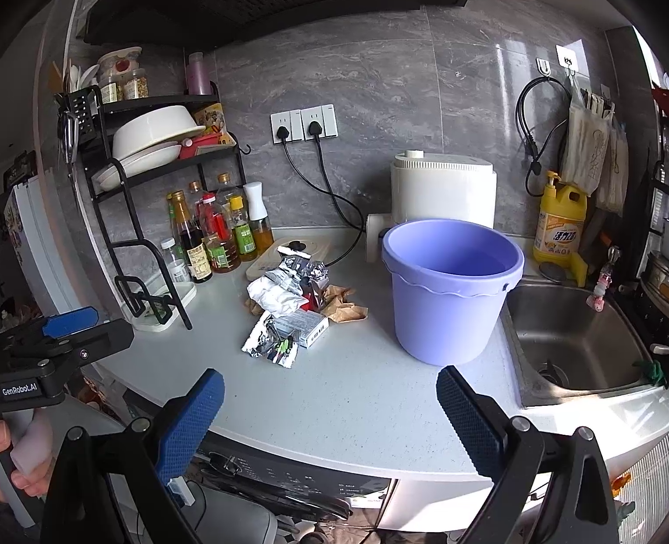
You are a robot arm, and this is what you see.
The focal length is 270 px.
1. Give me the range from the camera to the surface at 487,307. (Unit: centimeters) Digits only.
28.0
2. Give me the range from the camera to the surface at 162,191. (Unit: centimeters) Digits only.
62.2
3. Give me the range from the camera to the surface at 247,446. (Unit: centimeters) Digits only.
31.4
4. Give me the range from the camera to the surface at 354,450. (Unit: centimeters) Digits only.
26.3
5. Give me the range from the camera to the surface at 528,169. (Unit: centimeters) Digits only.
52.4
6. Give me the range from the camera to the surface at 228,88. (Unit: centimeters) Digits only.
60.6
